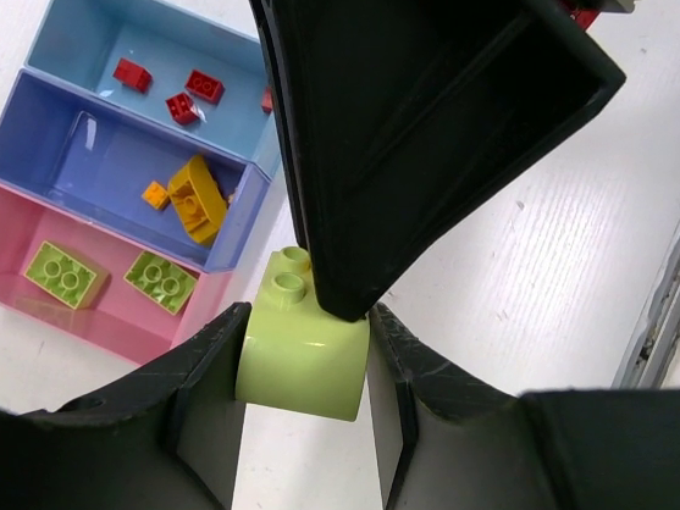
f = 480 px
### how far away is the metal rail at pixel (675, 289) from the spot at (127, 208)
approx. 424 mm

### What depth does the camera see the medium blue bin at pixel (65, 143) at?
approx. 361 mm

### Which of these is closer to the viewer: the lime lego at pixel (303, 362) or the light blue bin at pixel (77, 33)?
the lime lego

### In this picture, how far from the camera is the spot at (127, 208)?
approx. 366 mm

### How far does the camera sit from the metal rail at pixel (675, 289)?
approx. 366 mm

### Estimate the camera's range to the spot at (213, 67).
approx. 364 mm

### Guess how far the spot at (604, 192) is from the lens.
approx. 367 mm

### Tell me how far it is between the light blue bin at pixel (77, 33) and the lime lego at pixel (303, 362).
approx. 332 mm

